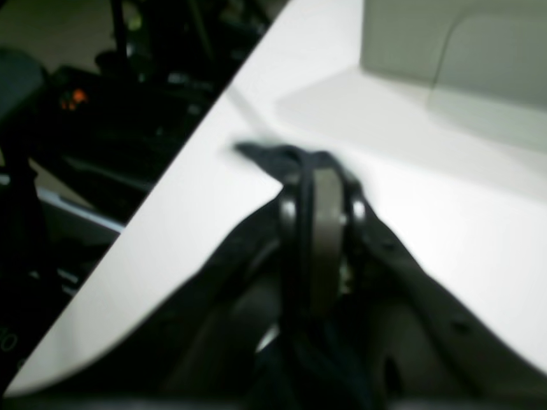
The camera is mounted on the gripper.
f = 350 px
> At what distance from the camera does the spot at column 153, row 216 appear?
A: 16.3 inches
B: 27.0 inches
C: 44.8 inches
A: 16.3 inches
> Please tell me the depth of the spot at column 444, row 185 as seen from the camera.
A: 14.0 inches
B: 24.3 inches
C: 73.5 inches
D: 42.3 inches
A: 14.0 inches
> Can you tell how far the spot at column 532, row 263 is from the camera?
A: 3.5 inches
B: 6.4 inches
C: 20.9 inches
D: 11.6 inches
D: 11.6 inches
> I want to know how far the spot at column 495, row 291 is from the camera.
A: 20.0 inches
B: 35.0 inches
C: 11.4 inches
C: 11.4 inches
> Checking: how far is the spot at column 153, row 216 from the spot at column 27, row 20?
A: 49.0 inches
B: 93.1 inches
B: 93.1 inches
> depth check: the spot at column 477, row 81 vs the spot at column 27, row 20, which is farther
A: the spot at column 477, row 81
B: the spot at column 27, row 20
B: the spot at column 27, row 20
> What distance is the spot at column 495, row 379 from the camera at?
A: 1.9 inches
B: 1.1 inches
A: 1.9 inches
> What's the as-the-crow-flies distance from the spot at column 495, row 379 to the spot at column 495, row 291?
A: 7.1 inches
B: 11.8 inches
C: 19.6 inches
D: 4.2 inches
B: 11.8 inches
